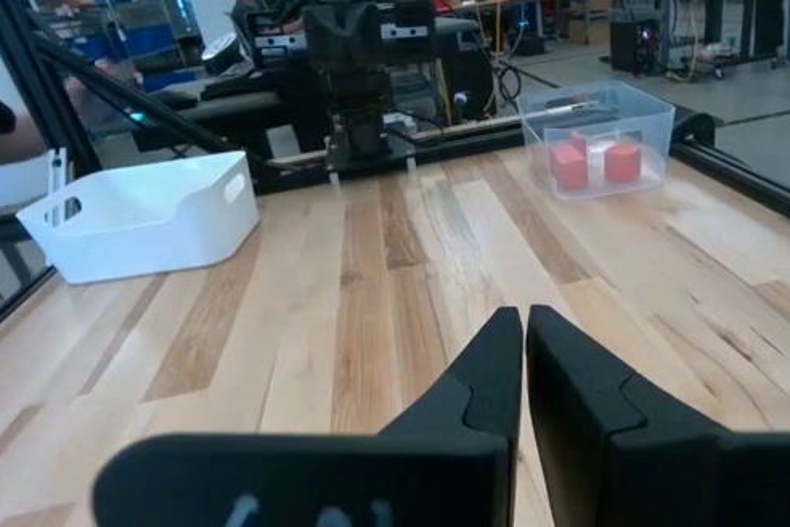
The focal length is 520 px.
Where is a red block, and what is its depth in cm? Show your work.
Location: (569, 163)
Edge pixels: (569, 145), (569, 188)
Apparent size = 188 - 145 = 43 px
Physical size ≈ 4.7 cm
Distance = focal length × physical size / apparent size = 520 × 4.7 / 43 = 56.8 cm
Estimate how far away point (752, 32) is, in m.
4.889
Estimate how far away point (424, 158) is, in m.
0.739
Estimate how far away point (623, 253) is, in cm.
44.8
